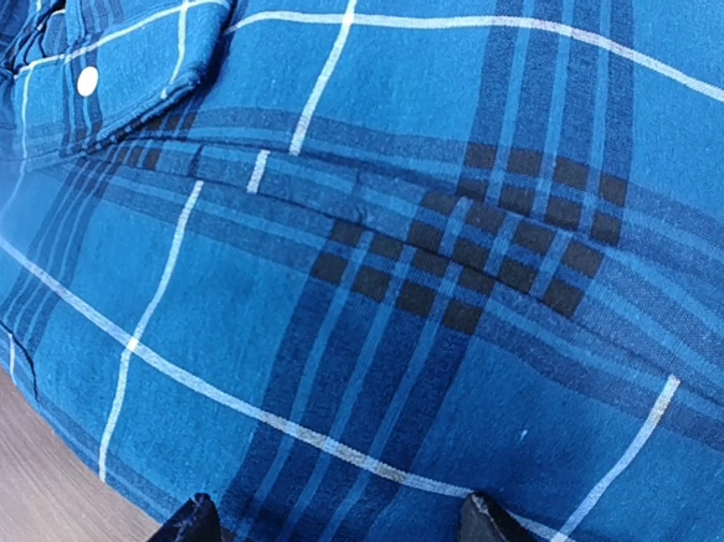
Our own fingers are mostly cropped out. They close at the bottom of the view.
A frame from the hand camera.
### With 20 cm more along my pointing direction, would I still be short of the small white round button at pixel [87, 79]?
nope

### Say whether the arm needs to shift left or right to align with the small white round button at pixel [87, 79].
Left, no doubt.

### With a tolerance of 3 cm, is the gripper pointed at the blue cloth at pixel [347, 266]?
nope

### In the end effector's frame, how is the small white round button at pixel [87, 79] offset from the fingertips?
It's 104 mm to the left, 113 mm up and 99 mm forward.

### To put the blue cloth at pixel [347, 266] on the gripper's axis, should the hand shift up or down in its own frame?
To aim directly at the blue cloth at pixel [347, 266], the end effector must shift, in its own frame, up.

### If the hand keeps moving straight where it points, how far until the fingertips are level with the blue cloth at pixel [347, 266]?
31 mm.

